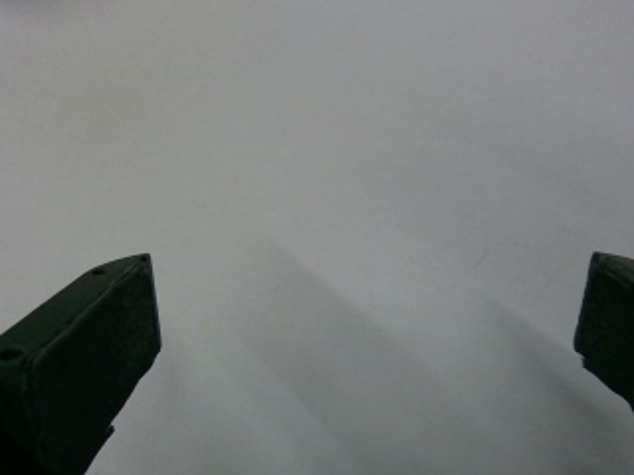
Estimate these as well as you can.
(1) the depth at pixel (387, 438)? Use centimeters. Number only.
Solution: 10.6
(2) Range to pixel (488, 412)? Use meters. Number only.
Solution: 0.105
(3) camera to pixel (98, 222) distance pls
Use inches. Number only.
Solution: 6.1
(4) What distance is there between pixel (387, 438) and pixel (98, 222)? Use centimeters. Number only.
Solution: 12.1
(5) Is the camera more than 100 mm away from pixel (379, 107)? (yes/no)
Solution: Yes
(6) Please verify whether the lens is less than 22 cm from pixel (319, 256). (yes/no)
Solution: Yes
